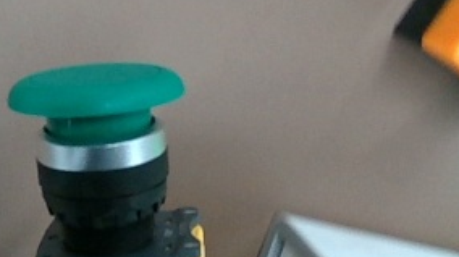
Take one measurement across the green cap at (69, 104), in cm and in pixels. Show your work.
Real size ≈ 3.5 cm
Edge pixels: (8, 104), (165, 104)
Size in the image = 165 - 8 = 157 px
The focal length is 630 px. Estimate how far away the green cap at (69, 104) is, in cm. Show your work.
Distance from the camera = focal length · real size / size in the image = 630 · 3.5 / 157 = 14.0 cm
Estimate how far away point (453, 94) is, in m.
0.410
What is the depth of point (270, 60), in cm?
38.0
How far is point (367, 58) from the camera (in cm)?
39.1
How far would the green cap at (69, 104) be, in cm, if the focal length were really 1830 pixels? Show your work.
Distance from the camera = focal length · real size / size in the image = 1830 · 3.5 / 157 = 40.8 cm
